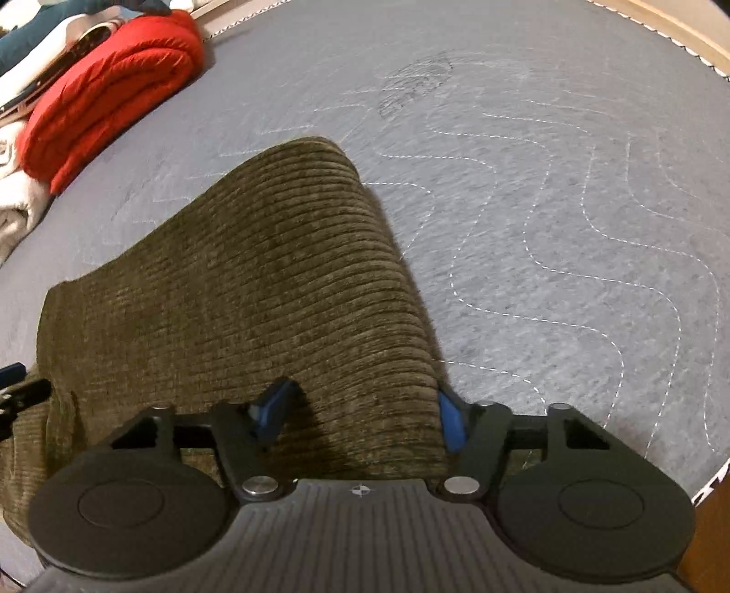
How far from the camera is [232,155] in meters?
0.339

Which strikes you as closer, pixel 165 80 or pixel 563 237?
pixel 563 237

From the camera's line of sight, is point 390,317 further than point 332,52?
No

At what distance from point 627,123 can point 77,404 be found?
1.681 feet

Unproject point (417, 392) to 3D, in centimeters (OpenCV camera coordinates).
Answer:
(2.0, 3.1, 12.0)

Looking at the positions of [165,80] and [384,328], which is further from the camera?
[165,80]

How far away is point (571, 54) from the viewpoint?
0.265 meters

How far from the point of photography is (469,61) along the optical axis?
0.992 feet

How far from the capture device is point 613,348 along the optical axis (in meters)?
0.140

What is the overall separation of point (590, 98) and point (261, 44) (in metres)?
0.684

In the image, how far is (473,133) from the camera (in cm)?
23.5

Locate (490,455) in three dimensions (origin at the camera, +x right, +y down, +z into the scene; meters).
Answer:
(0.028, 0.033, 0.067)

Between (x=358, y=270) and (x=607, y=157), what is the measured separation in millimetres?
209

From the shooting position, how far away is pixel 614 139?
190mm

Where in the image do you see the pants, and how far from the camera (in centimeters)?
[254, 283], 15.6 centimeters

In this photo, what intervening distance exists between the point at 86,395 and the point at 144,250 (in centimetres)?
13.0

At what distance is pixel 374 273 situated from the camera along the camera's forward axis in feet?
0.466

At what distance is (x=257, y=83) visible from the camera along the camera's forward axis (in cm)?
43.5
